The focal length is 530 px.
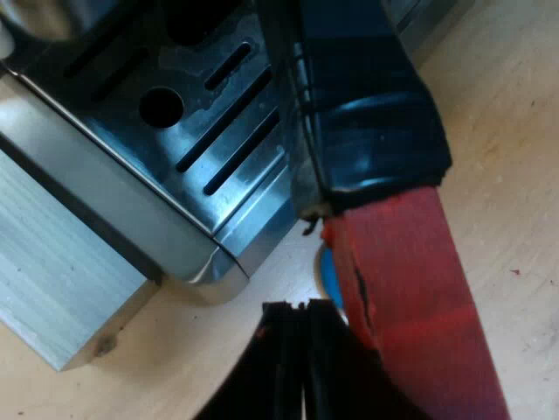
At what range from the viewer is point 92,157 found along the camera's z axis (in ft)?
0.746

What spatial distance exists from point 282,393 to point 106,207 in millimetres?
169

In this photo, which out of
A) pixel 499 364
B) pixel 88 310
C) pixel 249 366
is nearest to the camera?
pixel 249 366

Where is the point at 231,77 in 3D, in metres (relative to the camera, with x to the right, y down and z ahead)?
(-0.025, -0.066, 0.240)

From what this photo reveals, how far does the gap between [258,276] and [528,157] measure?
0.175m

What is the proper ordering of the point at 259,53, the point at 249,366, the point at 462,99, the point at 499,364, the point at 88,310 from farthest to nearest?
the point at 462,99 > the point at 499,364 > the point at 259,53 > the point at 88,310 > the point at 249,366

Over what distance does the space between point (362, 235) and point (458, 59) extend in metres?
0.260

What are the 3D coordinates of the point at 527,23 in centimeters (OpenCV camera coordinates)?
(15.0, -12.5, 33.3)

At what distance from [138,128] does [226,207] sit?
5.1 cm

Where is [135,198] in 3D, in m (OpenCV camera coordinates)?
(-0.064, -0.011, 0.227)

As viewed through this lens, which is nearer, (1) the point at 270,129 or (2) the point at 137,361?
(1) the point at 270,129

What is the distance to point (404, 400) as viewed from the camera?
0.252ft

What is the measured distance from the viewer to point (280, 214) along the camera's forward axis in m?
0.243

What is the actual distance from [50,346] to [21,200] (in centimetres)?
6.1

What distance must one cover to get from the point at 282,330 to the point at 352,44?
5.7 cm

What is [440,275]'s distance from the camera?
0.100 m

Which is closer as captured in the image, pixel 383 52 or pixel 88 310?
pixel 383 52

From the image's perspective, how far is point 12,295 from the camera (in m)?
0.216

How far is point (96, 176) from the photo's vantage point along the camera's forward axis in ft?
0.745

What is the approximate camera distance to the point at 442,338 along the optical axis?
0.323 feet

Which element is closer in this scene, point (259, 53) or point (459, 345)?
point (459, 345)

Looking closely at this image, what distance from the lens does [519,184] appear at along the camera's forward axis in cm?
31.2

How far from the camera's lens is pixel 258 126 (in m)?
0.237
